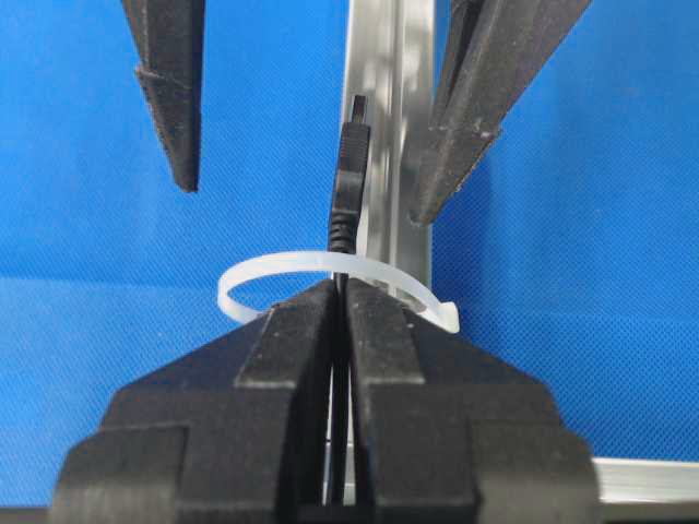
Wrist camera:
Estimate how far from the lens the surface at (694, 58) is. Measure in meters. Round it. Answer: 0.26 metres or so.
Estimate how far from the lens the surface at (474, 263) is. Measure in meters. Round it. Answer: 0.24 metres or so.
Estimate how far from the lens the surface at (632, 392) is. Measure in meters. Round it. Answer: 0.22 metres or so.
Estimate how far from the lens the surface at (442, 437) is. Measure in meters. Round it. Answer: 0.07 metres or so.
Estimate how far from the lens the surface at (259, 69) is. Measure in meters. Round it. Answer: 0.27 metres or so.
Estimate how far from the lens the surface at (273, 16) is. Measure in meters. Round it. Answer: 0.28 metres or so.
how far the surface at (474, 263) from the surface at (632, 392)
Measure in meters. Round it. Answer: Roughly 0.06 metres.
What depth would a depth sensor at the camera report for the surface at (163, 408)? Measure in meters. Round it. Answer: The camera is 0.08 metres from the surface at (163, 408).
